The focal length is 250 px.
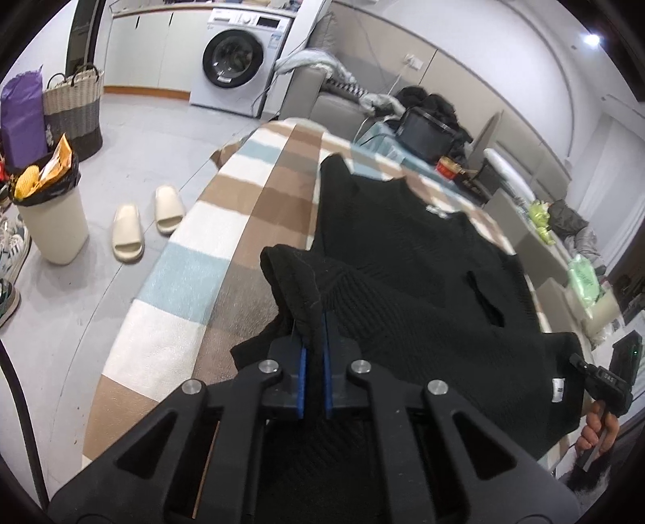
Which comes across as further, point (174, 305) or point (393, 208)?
point (393, 208)

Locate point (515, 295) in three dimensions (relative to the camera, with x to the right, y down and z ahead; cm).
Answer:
(35.4, 6.8, 33.8)

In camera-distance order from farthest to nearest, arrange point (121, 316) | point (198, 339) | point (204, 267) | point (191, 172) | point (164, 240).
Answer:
point (191, 172) > point (164, 240) > point (121, 316) > point (204, 267) > point (198, 339)

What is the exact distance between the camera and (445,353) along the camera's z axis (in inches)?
7.84

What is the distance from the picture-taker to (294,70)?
46.10 inches

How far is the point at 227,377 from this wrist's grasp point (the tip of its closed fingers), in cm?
7.6

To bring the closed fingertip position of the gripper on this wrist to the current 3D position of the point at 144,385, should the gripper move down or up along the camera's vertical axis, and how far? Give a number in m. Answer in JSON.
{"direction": "down", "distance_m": 0.047}

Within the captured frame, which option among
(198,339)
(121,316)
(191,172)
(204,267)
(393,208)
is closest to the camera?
(198,339)

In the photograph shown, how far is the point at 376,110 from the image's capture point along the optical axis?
4.472 ft

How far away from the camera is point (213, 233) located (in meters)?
0.22

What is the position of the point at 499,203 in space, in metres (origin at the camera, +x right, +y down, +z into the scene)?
(0.854, -0.249, 0.921)

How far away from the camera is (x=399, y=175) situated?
0.51m

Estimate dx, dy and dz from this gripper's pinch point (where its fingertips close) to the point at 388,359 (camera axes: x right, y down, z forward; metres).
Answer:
(0.055, 0.043, 0.044)

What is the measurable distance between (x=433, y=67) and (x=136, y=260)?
2.73 m

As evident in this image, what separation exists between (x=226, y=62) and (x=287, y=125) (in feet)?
4.42

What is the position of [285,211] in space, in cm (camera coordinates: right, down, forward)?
(-3.5, -5.2, 28.1)

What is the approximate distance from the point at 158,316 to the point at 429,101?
7.714 feet

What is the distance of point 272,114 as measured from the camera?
5.188 feet

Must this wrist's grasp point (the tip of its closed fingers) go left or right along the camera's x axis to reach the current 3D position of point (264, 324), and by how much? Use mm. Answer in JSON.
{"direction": "left", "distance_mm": 39}

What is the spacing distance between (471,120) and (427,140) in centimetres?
190.9

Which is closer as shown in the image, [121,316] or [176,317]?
[176,317]

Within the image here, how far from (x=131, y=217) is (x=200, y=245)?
713 millimetres

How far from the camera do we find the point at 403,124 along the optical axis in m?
1.08

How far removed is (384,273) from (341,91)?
5.160ft

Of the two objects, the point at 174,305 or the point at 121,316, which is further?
the point at 121,316

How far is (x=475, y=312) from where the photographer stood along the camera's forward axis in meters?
0.27

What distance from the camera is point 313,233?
274 mm
